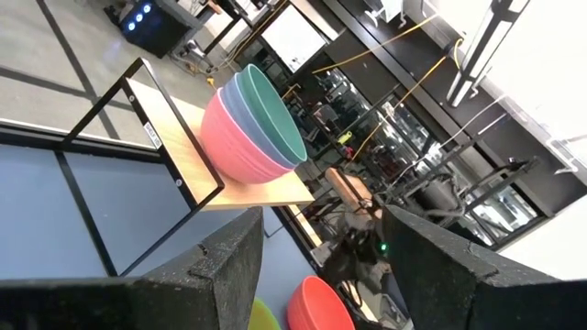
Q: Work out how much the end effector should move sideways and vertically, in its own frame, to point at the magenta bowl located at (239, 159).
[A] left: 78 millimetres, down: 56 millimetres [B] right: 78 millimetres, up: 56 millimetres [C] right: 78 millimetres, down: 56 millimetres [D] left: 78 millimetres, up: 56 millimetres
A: [A]
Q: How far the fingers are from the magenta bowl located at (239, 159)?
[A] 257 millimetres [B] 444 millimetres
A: [A]
